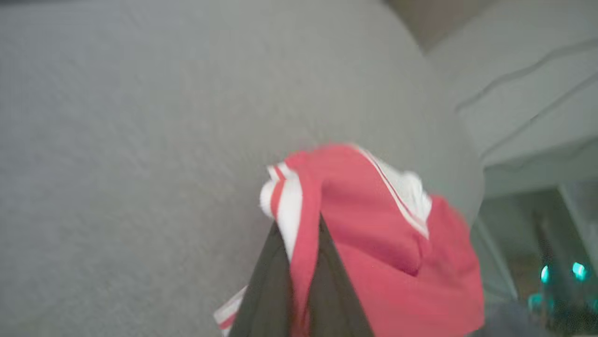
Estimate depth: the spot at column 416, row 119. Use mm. 373 mm, roughly.
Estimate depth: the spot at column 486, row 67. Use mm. 614 mm, roughly.
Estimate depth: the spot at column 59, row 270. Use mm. 126 mm, roughly.
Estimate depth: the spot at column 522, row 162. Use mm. 640 mm, roughly.
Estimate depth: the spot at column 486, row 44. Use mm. 587 mm, roughly.
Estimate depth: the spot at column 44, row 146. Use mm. 139 mm, roughly.
